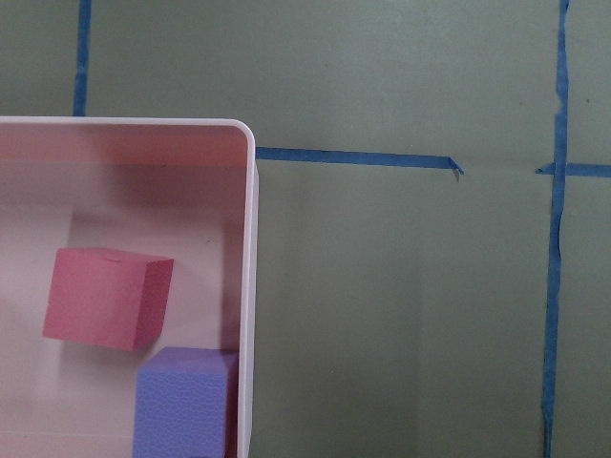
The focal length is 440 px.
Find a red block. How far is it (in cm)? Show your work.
Location: (109, 293)
Edges: (51, 288), (165, 306)
Apparent size = √((165 - 51)² + (306 - 288)²) = 115 px
Actual size ≈ 8.1 cm
Distance from the camera = focal length × actual size / apparent size = 440 × 8.1 / 115 = 31.0 cm
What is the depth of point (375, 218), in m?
0.36
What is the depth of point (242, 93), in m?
0.37
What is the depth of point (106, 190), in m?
0.36
